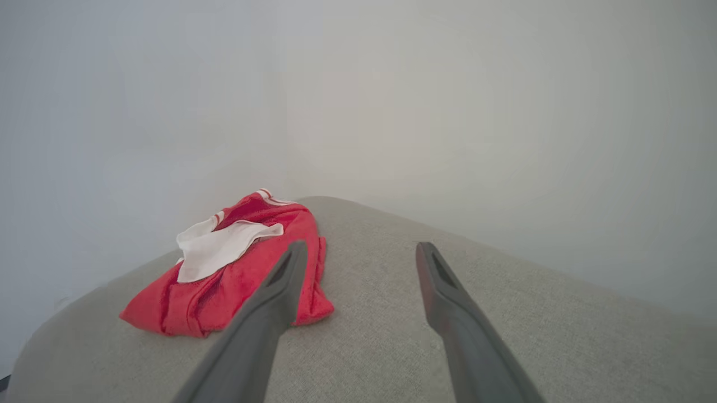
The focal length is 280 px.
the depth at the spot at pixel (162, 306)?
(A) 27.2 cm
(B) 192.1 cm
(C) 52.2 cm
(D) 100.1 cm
A
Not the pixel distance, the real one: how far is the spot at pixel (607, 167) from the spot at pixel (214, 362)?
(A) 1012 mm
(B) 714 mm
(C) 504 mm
C
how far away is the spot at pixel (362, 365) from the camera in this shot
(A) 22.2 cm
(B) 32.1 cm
A
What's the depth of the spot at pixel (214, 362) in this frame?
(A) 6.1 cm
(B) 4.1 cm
A
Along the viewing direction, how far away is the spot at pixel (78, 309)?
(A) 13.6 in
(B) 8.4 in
A
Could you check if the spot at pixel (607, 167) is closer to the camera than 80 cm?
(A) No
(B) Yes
B
